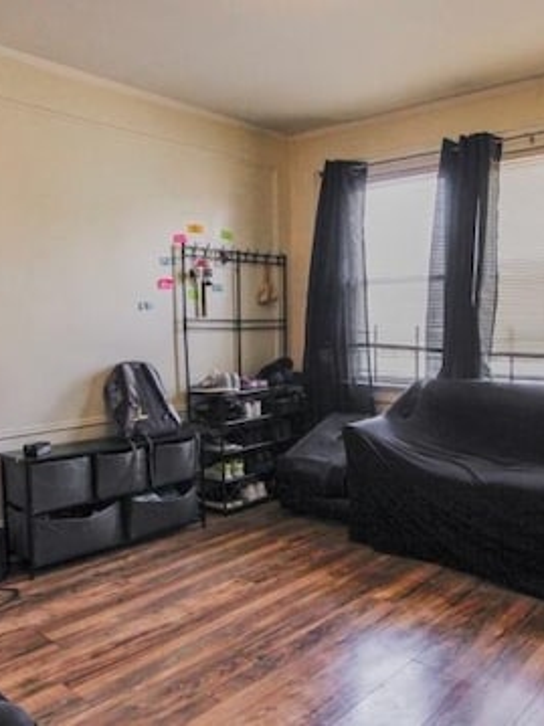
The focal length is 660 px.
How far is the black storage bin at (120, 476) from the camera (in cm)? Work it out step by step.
Endpoints: (94, 473), (147, 473)
Real size ≈ 27.9 cm
Size in the image = 147 − 94 = 53 px
Depth = focal length × real size ÷ size in the image = 660 × 27.9 ÷ 53 = 347.4 cm
